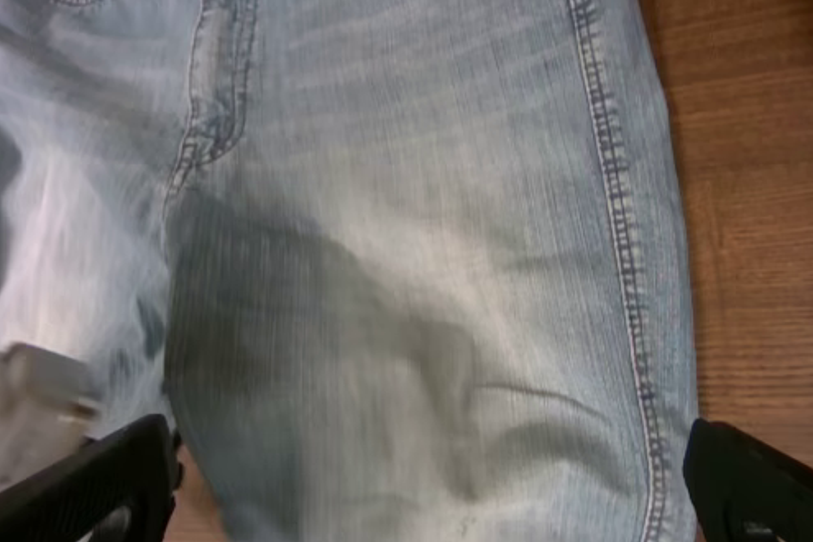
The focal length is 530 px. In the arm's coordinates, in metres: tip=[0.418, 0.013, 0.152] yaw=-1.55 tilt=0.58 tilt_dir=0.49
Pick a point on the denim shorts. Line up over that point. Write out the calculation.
Denim shorts: at (312, 197)
Going straight down, the gripper lands at: (542, 350)
Error right in the image: about -0.124 m
Error up in the image: about 0.079 m
Image right, in the arm's axes = (cos(yaw), sin(yaw)) = (cos(-1.55), sin(-1.55)) = (0.021, -1.000)
Image up, in the arm's axes = (-sin(yaw), cos(yaw)) = (1.000, 0.021)
Move = error right * image right + error up * image up = -0.124 * (0.021, -1.000) + 0.079 * (1.000, 0.021) = (0.076, 0.126) m
New position = tip + move = (0.418, 0.013) + (0.076, 0.126) = (0.494, 0.139) m
Length of the move = sqrt(0.076^2 + 0.126^2) = 0.147 m
Lined up before the move (within 0.02 m)? 0.147 >= 0.02, so no
